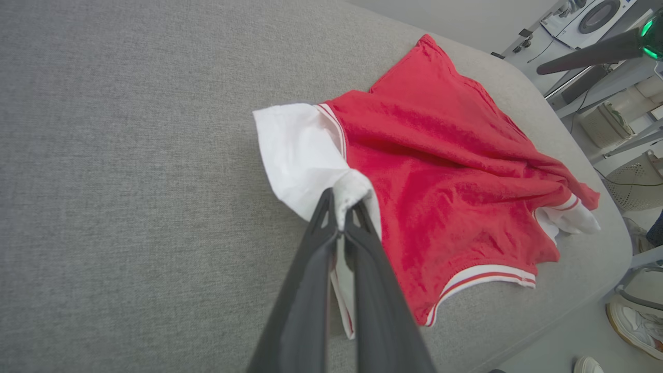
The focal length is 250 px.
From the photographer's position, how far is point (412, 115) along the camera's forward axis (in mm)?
242

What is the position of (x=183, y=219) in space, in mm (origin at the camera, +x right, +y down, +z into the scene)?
(-89, 26, 153)

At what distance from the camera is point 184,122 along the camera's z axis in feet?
0.58

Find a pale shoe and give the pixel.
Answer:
(634, 324)

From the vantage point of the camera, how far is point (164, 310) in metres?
0.13

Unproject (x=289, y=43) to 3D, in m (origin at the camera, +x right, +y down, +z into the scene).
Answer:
(-0.041, -0.137, 0.258)

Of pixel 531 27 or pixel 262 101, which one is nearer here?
pixel 262 101

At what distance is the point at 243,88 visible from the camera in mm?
208

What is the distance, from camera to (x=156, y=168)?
0.518ft

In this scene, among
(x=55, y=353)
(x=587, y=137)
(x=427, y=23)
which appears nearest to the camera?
(x=55, y=353)

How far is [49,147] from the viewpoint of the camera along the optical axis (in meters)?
0.14

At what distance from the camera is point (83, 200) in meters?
0.14

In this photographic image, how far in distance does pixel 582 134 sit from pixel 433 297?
202.4 cm

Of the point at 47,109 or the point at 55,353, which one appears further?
the point at 47,109

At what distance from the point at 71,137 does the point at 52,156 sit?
0.048ft

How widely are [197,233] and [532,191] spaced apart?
1.029ft

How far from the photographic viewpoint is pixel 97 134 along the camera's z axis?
152 millimetres

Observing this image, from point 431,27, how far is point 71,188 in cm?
80.7
